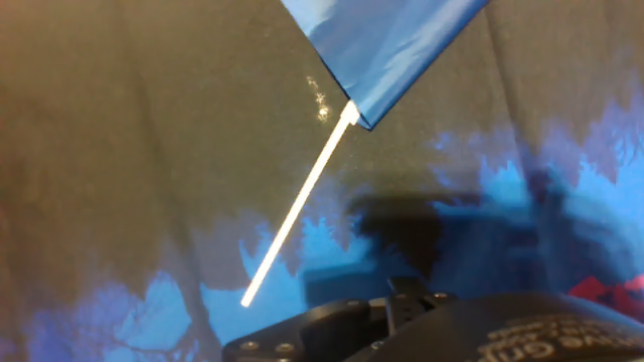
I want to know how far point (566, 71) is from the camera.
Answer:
290 mm
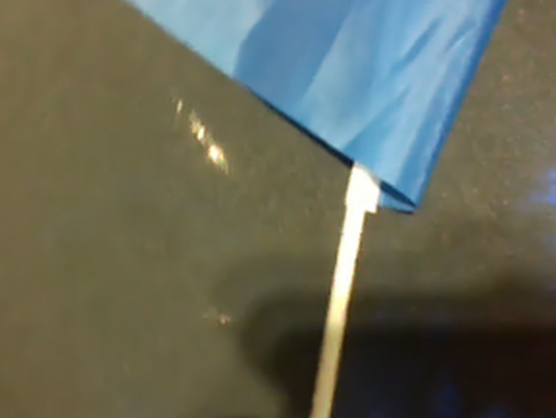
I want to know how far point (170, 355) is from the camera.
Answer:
275 mm
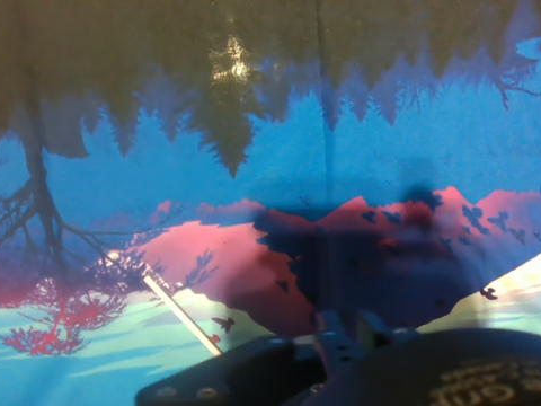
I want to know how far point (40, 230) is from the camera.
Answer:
418 mm
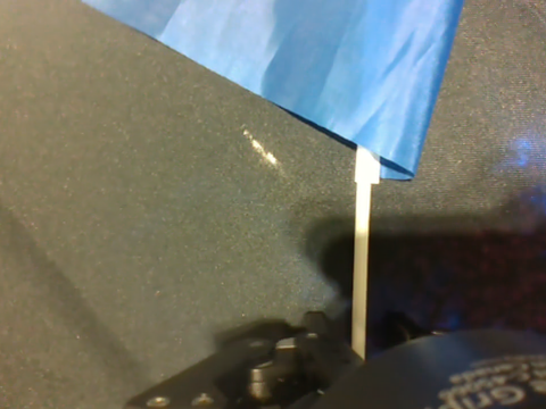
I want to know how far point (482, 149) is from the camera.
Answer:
212 mm
